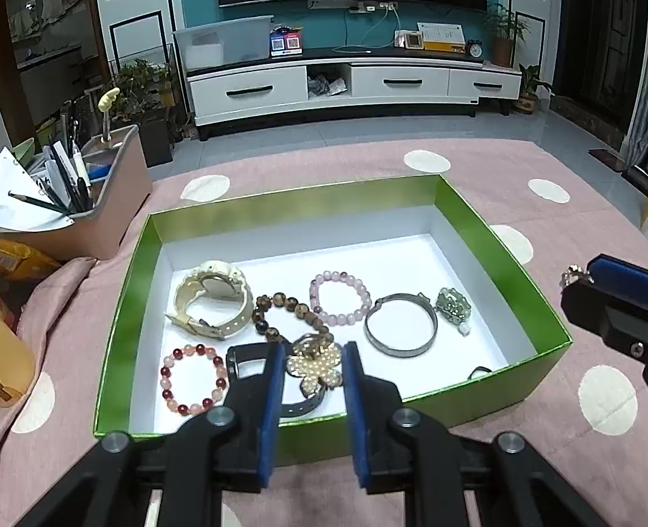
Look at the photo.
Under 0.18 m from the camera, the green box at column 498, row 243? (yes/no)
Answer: No
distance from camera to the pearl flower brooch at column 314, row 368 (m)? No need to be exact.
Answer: Roughly 0.12 m
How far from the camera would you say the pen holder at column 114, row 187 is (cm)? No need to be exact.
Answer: Roughly 35 cm
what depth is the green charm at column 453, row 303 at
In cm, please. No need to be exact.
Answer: Roughly 28 cm
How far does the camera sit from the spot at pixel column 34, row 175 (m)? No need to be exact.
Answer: Roughly 0.33 m
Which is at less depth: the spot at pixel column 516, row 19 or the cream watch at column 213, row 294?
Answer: The cream watch at column 213, row 294
